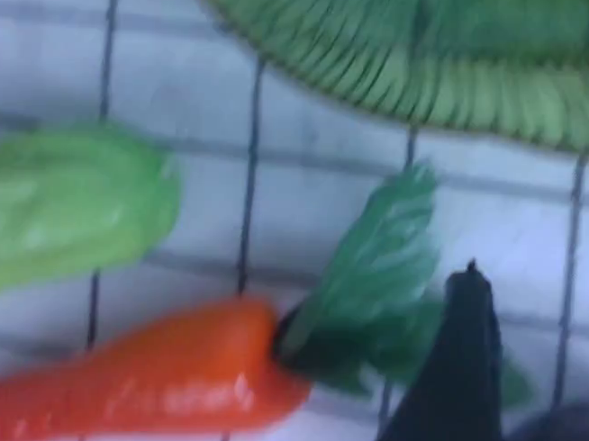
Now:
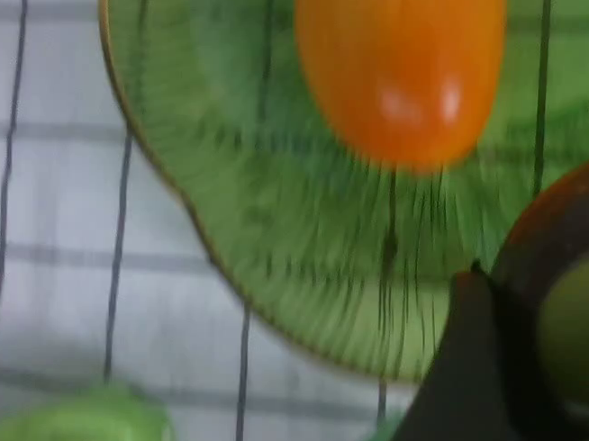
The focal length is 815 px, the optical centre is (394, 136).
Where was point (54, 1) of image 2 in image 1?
out of view
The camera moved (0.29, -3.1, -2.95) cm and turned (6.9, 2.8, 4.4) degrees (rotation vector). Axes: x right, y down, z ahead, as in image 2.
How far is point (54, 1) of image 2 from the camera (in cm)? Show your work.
Match in image 1: out of view, so can't triangulate
Depth by eye ~ 29.7 cm
